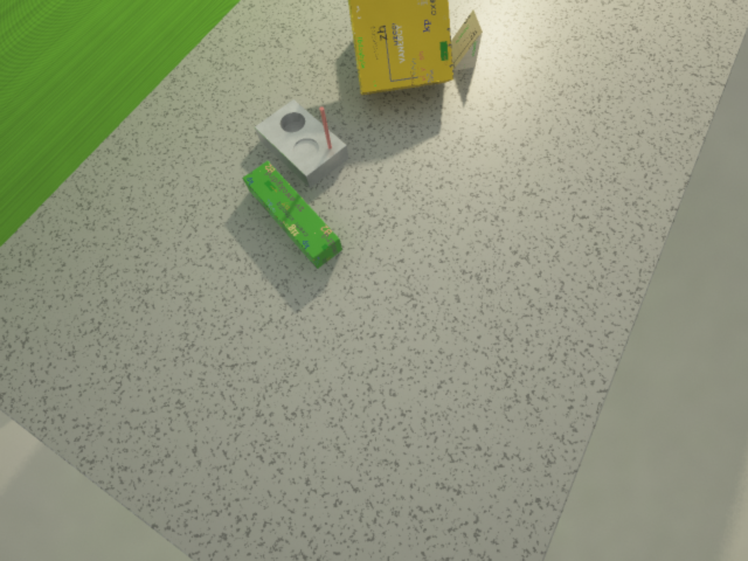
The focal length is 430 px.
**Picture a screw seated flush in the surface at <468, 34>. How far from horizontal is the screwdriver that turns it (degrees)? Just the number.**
31

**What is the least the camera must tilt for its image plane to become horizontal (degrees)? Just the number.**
22

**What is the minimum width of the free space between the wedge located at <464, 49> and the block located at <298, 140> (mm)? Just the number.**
189

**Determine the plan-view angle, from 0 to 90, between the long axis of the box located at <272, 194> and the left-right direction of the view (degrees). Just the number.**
50

